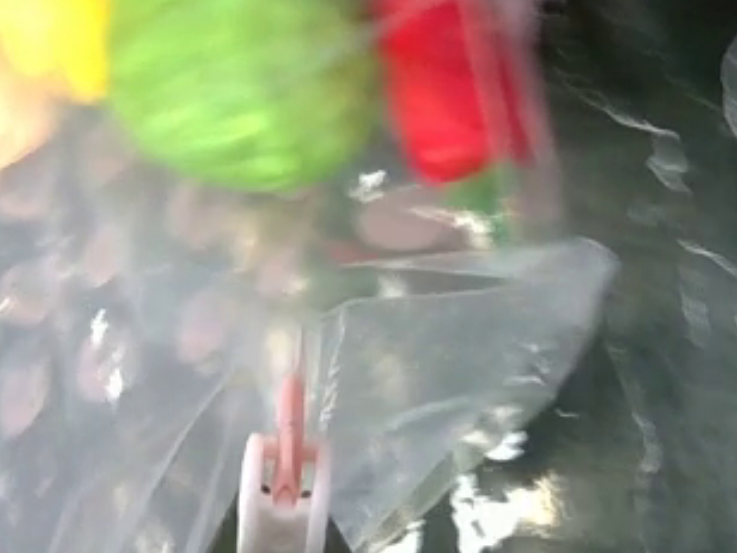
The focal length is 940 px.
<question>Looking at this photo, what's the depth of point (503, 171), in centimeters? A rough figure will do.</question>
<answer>Around 28 cm.</answer>
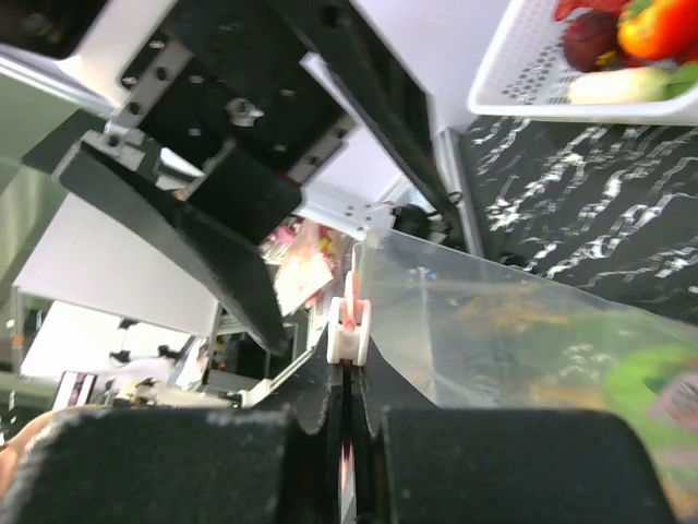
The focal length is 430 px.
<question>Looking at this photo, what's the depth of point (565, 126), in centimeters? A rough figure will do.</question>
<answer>Around 60 cm.</answer>
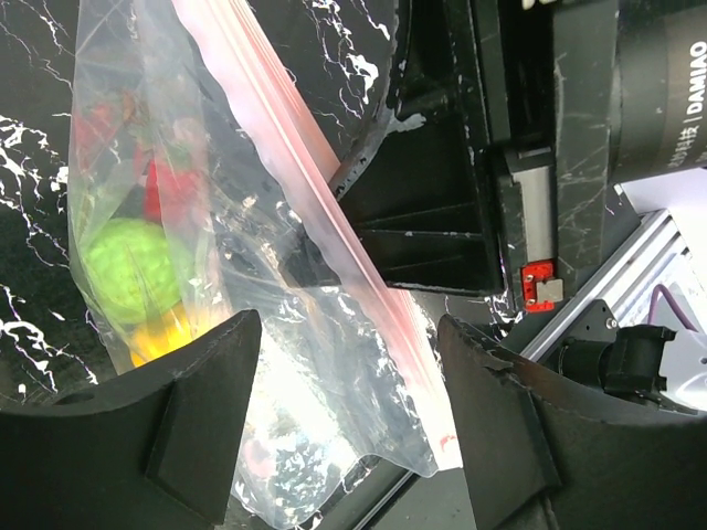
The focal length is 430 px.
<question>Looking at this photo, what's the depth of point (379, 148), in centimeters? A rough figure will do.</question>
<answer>Around 12 cm.</answer>
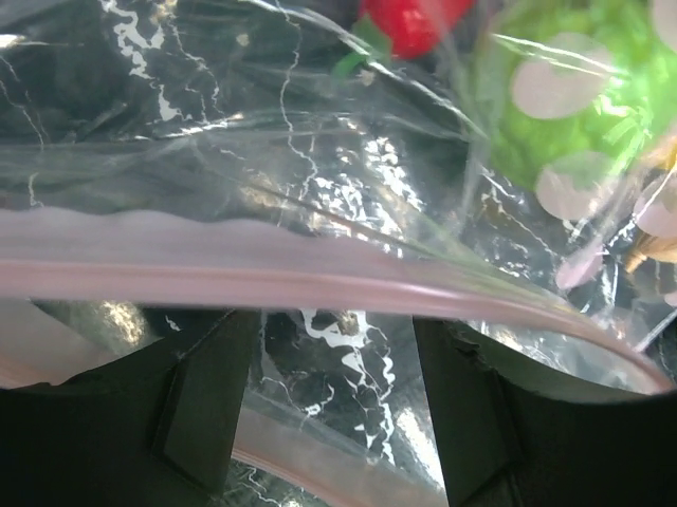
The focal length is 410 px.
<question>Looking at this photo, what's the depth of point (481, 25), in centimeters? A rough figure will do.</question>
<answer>Around 17 cm.</answer>
